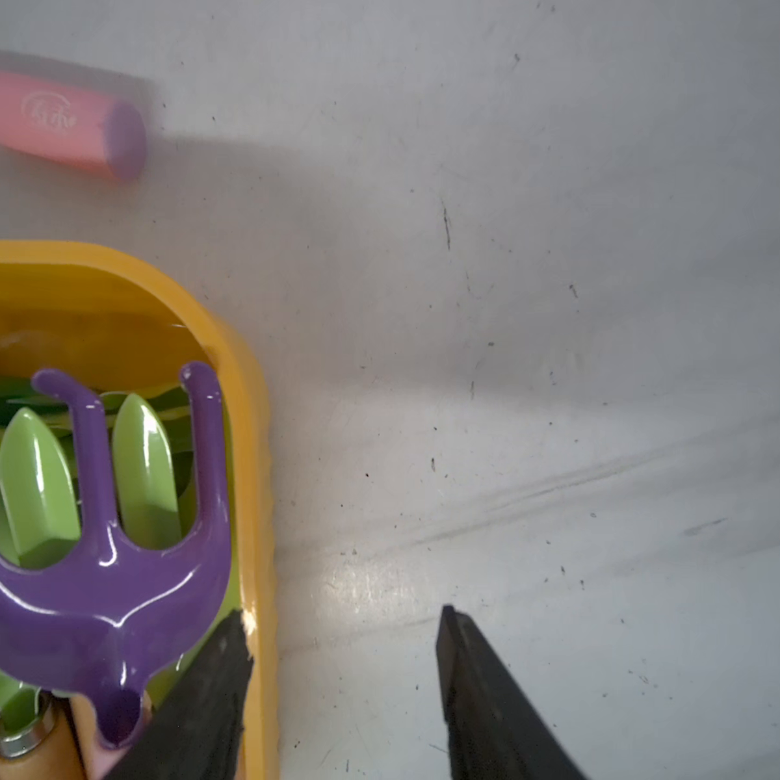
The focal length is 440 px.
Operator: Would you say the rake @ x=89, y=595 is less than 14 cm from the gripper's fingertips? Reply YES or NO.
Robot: YES
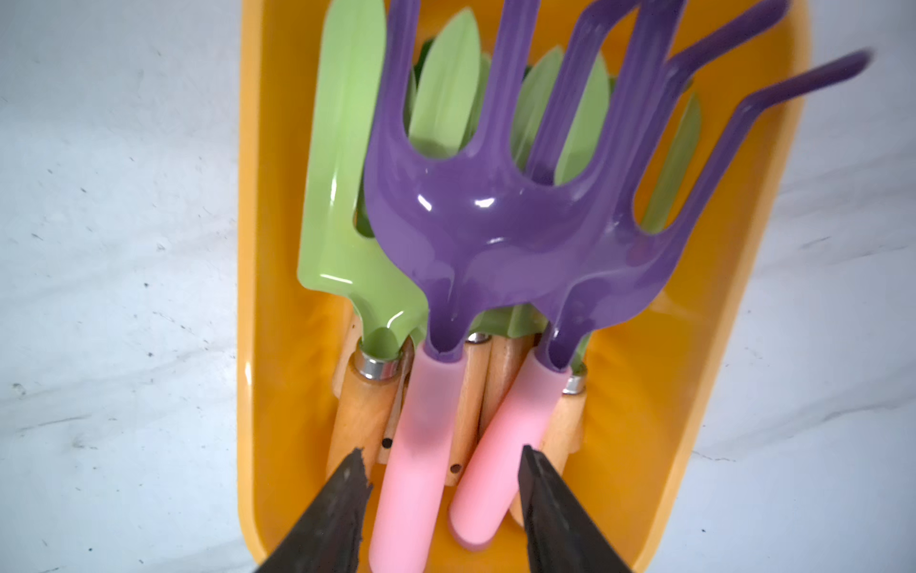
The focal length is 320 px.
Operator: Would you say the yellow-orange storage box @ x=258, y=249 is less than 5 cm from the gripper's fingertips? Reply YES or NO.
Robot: NO
